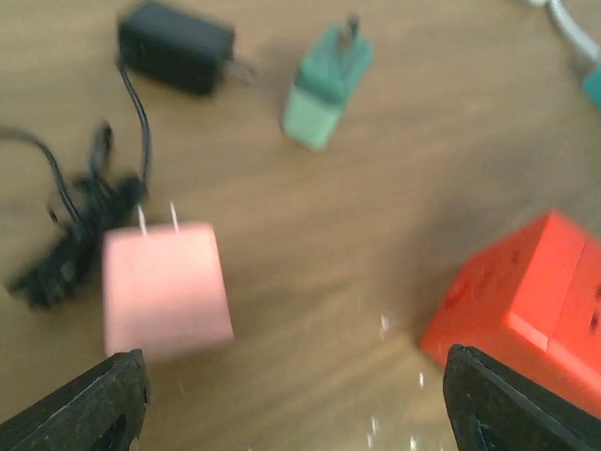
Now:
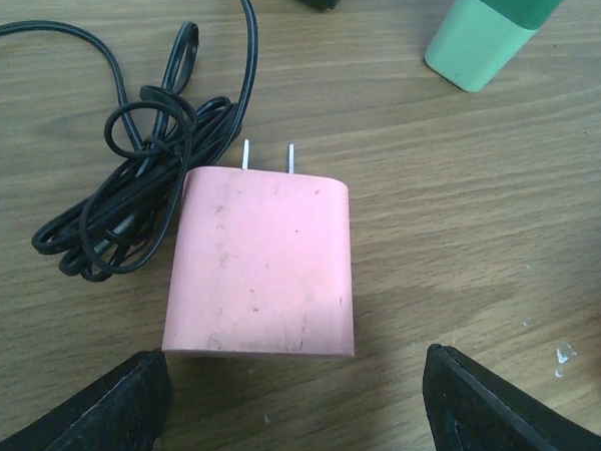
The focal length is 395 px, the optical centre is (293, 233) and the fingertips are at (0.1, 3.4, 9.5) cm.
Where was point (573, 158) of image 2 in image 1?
[391, 187]
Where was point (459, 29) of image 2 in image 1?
[296, 111]
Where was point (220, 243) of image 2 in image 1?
[133, 283]
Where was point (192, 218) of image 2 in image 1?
[110, 270]
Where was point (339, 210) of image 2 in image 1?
[211, 249]
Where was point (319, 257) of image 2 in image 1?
[200, 279]
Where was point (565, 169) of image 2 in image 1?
[386, 195]
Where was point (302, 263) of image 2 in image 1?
[189, 285]
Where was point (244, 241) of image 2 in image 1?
[149, 279]
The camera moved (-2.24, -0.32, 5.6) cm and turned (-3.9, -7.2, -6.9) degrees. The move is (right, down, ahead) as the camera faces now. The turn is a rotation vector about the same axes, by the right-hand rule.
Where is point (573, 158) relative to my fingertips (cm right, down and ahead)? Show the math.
Same point in image 1: (391, 187)
Lens distortion: small
Without the rotation = (391, 187) rotated by (3.9, 7.2, 6.9) degrees = (454, 173)
Parallax in x = 454 - 573 = -119 px
Pixels from centre = 454 - 293 = 161 px
Depth = (focal length * move right - pixels from centre * move ahead) / parallax = (395 * (-2.24) - 161 * 5.6) / (-119) = (-884.8 - 901.6) / (-119) = -1786.4 / (-119) = 15.0 cm
Right of the camera ≈ 10.8 cm
Down from the camera ≈ -2.9 cm
Offset = (right, down, depth) - fingertips = (10.8, -2.9, 15.0) - (0.1, 3.4, 9.5) = (10.7, -6.3, 5.5) cm
Between the fingers? no
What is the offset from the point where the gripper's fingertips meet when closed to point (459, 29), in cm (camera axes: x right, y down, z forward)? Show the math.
Same point in image 1: (296, 111)
Lens distortion: small
Without the rotation = (296, 111) rotated by (3.9, 7.2, 6.9) degrees = (363, 84)
Parallax in x = 363 - 459 = -96 px
Pixels from centre = 363 - 293 = 70 px
Depth = (focal length * move right - pixels from centre * move ahead) / parallax = (395 * (-2.24) - 70 * 5.6) / (-96) = (-884.8 - 392) / (-96) = -1276.8 / (-96) = 13.3 cm
Right of the camera ≈ 5.7 cm
Down from the camera ≈ -7.0 cm
Offset = (right, down, depth) - fingertips = (5.7, -7.0, 13.3) - (0.1, 3.4, 9.5) = (5.6, -10.4, 3.8) cm
Between the fingers? no
